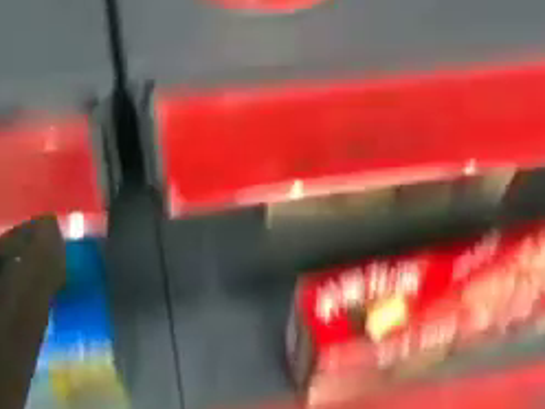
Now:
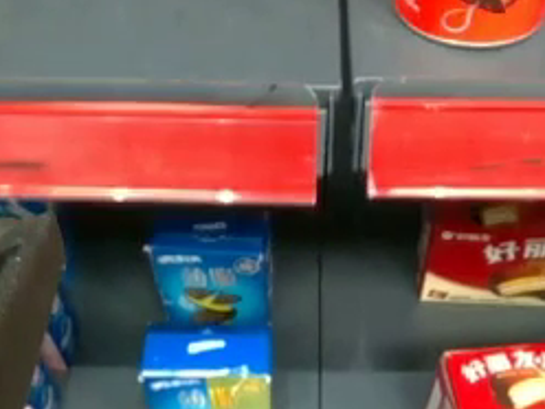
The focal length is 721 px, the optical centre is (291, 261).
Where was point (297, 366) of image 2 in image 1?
[145, 314]
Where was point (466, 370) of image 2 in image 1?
[322, 307]
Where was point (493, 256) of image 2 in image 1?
hidden
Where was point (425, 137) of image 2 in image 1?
[229, 136]
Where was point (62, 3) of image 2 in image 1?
out of view
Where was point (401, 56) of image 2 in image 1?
[185, 27]
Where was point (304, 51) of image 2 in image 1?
[60, 35]
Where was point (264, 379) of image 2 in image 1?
[106, 353]
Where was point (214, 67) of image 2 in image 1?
out of view
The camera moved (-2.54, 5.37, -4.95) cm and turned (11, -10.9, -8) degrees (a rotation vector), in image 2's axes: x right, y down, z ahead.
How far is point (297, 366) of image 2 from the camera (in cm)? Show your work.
In image 1: (145, 314)
Lens distortion: small
Corrected for the turn = (145, 314) rotated by (-11, 10.9, 8) degrees = (266, 442)
Disparity in y = 442 - 366 = 76 px
Pixels from centre = 442 - 261 = 181 px
Depth = (focal length × move down - pixels from centre × move ahead) / disparity = (721 × 5.37 - 181 × (-4.95)) / 76 = (3871.77 - (-895.95)) / 76 = 4767.72 / 76 = 62.7 cm
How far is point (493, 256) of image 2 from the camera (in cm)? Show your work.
In image 1: hidden, so can't triangulate
Estimated depth ≈ 62.9 cm
